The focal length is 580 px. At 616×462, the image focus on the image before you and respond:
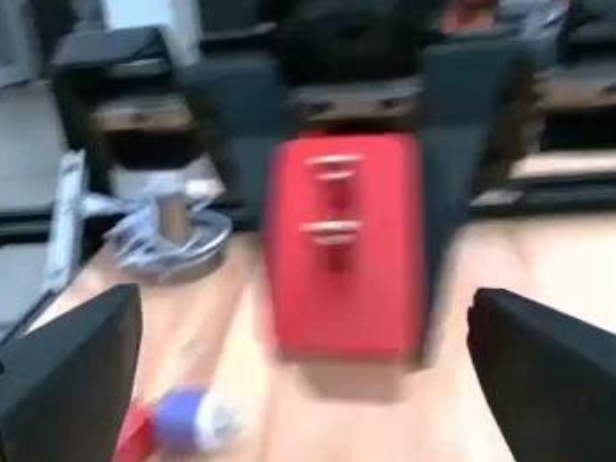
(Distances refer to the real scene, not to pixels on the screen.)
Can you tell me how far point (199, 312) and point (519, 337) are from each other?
40.3cm

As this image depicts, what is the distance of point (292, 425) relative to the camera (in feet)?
1.138

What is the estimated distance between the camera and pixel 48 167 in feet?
10.915

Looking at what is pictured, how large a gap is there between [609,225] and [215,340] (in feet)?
1.214

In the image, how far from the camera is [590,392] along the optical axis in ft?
0.256

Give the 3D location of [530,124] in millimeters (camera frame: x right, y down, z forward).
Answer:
(63, -31, 170)

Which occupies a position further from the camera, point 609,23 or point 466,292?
point 466,292

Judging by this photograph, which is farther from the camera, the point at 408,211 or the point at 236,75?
the point at 236,75

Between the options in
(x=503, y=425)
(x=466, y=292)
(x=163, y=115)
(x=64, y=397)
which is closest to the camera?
(x=64, y=397)

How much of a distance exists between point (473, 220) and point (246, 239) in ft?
0.739

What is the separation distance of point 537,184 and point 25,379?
60.3 cm

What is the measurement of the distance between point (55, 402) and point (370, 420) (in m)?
0.300

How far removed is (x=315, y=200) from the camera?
0.115m

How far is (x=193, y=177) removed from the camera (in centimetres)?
55.6

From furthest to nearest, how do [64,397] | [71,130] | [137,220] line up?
1. [71,130]
2. [137,220]
3. [64,397]

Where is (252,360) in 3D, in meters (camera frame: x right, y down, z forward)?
(-0.041, 0.091, 0.409)

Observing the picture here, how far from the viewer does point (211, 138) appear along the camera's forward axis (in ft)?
0.514

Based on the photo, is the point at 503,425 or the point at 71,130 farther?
the point at 71,130

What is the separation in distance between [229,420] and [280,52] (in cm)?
24.1

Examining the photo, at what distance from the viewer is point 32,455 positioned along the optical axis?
0.209 ft

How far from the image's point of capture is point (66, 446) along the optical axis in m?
0.073

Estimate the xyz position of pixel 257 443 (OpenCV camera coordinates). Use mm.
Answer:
(-31, 123, 337)

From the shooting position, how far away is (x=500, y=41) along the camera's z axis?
0.505 ft
